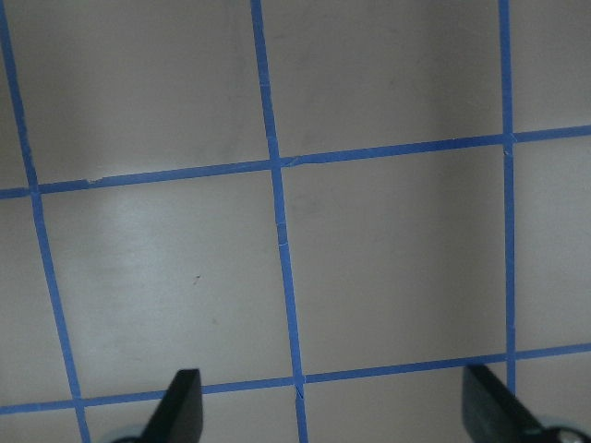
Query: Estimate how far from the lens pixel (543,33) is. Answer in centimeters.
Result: approximately 42.4 centimeters
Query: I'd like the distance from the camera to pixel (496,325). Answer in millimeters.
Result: approximately 475 millimeters
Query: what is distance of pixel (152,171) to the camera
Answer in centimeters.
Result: approximately 43.8 centimeters
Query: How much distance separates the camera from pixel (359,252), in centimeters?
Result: approximately 45.8 centimeters
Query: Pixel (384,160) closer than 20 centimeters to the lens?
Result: no
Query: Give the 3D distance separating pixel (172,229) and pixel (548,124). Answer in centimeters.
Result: approximately 40.3 centimeters
